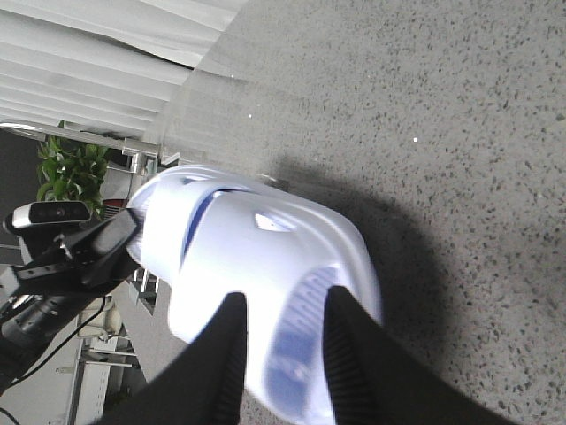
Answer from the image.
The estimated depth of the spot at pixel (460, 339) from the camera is 7.9 inches.
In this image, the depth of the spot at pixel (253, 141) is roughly 19.9 inches.
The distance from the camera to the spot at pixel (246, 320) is 4.3 inches.
